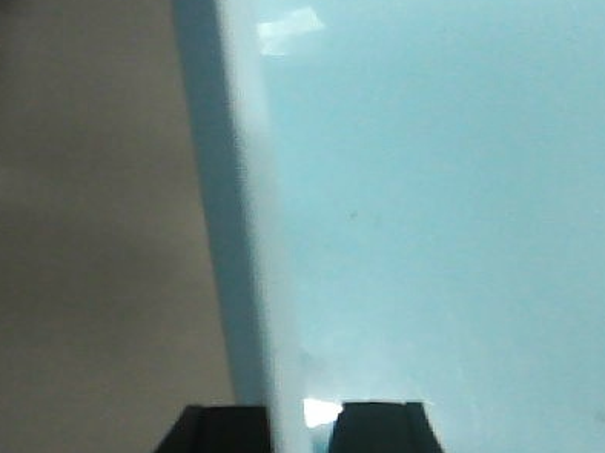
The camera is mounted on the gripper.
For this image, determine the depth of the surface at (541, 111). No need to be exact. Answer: 21 centimeters
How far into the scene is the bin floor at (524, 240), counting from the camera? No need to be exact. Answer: 20 centimeters
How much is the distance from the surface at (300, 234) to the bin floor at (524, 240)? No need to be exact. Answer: 6 centimeters
